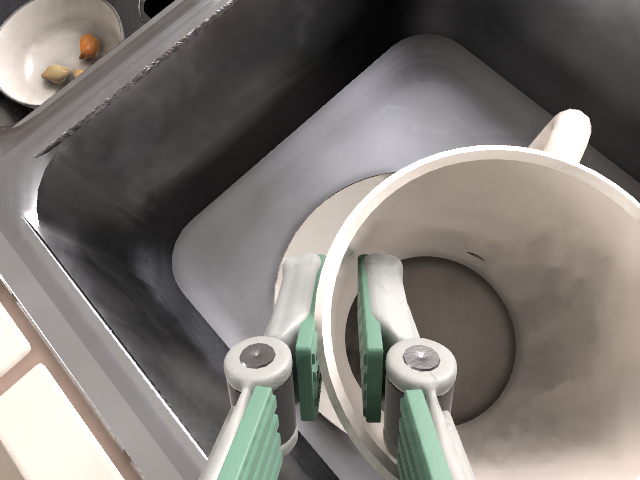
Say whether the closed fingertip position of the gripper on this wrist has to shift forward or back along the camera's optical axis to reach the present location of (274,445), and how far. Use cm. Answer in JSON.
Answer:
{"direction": "back", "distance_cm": 3.8}

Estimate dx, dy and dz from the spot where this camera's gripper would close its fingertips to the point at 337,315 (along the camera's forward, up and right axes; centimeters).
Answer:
(0.9, -0.2, -0.1)

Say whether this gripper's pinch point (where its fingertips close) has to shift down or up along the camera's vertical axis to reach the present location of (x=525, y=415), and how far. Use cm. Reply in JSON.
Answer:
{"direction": "down", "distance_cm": 4.4}

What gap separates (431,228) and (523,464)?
8.5 cm

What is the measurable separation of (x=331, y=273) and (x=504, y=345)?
0.137 m

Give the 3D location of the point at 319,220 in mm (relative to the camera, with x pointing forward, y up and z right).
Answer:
(424, 18, 0)

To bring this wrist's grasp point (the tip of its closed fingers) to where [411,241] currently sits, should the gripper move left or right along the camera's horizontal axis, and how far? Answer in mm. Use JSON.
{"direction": "right", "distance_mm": 32}

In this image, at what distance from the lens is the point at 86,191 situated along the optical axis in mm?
321

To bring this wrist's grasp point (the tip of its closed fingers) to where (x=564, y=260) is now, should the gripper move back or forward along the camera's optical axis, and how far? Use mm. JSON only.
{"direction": "forward", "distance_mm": 18}

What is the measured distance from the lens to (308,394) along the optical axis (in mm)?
110

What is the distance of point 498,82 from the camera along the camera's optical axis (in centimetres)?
46.3

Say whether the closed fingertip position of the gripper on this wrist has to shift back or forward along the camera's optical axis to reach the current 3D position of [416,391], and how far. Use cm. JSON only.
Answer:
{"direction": "back", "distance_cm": 4.3}

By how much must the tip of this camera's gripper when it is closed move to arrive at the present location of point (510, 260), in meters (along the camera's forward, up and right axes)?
(0.052, 0.013, 0.071)

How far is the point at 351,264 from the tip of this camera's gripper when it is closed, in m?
0.017

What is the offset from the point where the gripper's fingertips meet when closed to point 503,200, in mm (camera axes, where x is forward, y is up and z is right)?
(11, 34, 52)

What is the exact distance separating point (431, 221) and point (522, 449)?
0.267 ft

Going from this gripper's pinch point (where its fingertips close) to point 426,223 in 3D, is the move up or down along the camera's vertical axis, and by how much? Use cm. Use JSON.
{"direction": "up", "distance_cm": 2.8}

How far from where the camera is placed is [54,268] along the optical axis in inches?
10.16

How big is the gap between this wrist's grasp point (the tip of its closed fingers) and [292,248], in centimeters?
28.6

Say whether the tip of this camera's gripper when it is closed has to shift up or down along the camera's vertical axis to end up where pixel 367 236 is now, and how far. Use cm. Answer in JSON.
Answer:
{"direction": "up", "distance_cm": 2.3}
